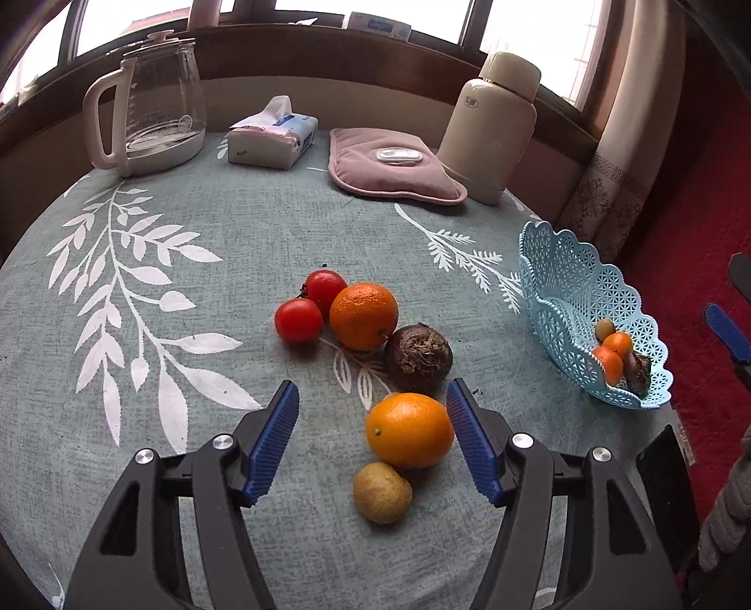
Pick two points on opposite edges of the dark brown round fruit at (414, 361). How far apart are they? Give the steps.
Real size ≈ 4.0 cm
Opposite edges: (397, 386), (436, 330)
Size in the image = √((436 − 397)² + (386 − 330)²) = 68 px
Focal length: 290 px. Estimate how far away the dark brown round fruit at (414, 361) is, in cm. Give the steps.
Depth = focal length × real size ÷ size in the image = 290 × 4.0 ÷ 68 = 17.1 cm
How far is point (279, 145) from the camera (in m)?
0.297
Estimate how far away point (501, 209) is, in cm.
39.6
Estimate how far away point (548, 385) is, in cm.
18.9
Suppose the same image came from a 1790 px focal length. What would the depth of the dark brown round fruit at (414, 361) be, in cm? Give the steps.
Depth = focal length × real size ÷ size in the image = 1790 × 4.0 ÷ 68 = 105.3 cm
